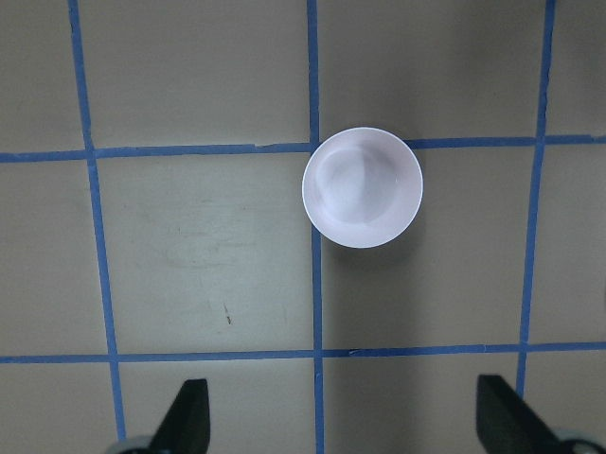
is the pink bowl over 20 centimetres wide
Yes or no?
no
